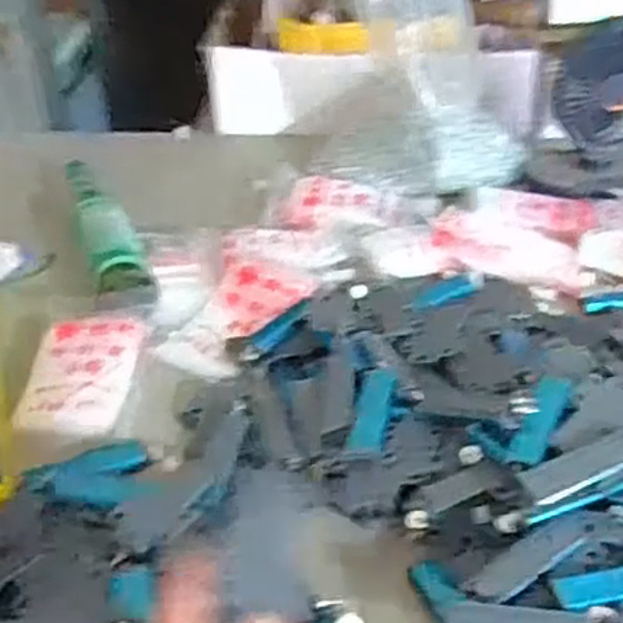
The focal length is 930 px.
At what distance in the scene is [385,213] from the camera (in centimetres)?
88.2

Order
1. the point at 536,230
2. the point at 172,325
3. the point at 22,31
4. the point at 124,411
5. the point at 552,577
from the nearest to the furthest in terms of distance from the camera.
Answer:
the point at 552,577 → the point at 124,411 → the point at 172,325 → the point at 536,230 → the point at 22,31

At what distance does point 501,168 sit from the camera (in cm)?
90.6

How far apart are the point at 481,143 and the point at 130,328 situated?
1.308 feet

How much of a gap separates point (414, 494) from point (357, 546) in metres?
0.046

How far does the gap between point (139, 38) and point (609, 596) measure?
1188 millimetres

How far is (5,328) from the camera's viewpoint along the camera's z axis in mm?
762

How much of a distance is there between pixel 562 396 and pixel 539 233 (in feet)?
0.936

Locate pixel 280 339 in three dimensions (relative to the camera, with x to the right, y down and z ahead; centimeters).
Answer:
(-2.2, 2.1, 69.7)

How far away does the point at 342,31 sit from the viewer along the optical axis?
981mm

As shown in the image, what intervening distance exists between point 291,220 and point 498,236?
0.195 m

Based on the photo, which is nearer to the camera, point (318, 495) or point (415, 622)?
point (415, 622)

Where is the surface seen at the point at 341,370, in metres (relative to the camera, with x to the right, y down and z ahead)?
(0.021, 0.042, 0.653)

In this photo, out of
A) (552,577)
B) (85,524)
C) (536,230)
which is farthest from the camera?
(536,230)

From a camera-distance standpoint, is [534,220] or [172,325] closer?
[172,325]

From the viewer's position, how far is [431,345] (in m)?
0.676

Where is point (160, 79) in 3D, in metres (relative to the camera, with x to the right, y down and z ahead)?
(-0.223, -0.347, 1.469)

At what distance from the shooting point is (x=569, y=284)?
0.771 meters

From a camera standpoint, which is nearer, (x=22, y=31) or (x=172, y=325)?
(x=172, y=325)

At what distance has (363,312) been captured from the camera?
2.305 ft

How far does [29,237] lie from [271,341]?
274 mm

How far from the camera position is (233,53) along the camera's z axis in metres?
1.003

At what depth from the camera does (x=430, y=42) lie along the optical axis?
0.824m
